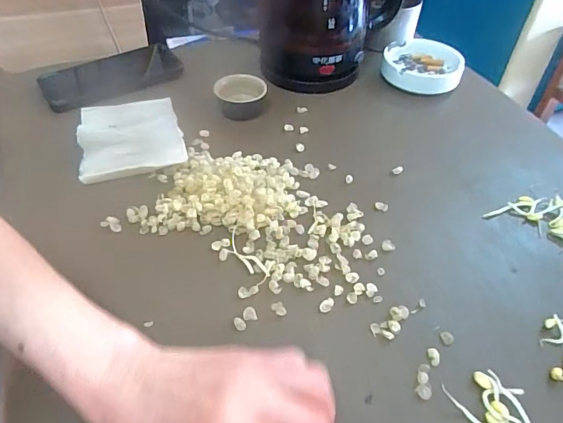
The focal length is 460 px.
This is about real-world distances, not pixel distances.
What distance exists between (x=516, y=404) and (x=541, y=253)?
155 mm

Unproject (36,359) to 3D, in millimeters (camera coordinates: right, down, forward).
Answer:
(-133, 81, 251)

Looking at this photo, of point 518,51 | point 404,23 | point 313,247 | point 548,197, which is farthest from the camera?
point 518,51

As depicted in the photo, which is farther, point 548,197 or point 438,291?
point 548,197

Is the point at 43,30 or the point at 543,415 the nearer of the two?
the point at 543,415

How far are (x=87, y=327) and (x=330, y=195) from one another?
0.830ft

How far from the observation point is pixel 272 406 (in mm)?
235

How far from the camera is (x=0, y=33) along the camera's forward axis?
879 millimetres

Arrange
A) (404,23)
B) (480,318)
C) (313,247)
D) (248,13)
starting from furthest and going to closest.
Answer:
(248,13) → (404,23) → (313,247) → (480,318)

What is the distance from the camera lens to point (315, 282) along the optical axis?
37.1 centimetres

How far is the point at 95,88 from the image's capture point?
0.554 meters

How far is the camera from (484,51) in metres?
1.775

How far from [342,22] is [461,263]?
0.303 meters

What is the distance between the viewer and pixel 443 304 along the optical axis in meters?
0.362

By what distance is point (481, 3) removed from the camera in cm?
183.9

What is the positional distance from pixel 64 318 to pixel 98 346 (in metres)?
0.027

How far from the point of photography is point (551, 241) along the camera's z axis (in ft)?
1.355

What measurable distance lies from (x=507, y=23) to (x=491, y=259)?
5.444ft

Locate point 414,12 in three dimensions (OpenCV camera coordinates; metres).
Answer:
(0.182, -0.273, 0.630)

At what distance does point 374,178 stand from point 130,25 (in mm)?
737

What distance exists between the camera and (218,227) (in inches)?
15.99

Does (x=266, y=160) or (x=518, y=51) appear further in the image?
(x=518, y=51)

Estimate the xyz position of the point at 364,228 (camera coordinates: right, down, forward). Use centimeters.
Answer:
(7.4, 1.5, 40.9)
